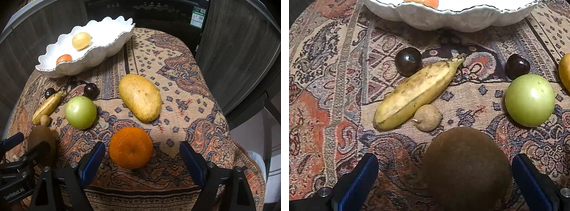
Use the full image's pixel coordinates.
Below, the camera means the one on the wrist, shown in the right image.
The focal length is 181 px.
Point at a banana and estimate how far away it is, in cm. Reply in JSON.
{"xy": [414, 91], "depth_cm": 15.0}
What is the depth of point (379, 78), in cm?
18.2
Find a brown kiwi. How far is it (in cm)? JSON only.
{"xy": [466, 175], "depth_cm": 9.9}
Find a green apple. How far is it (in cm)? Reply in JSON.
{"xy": [529, 100], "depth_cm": 13.8}
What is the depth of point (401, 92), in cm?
14.9
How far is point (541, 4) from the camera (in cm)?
26.9
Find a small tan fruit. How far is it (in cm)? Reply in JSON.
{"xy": [428, 114], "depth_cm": 14.7}
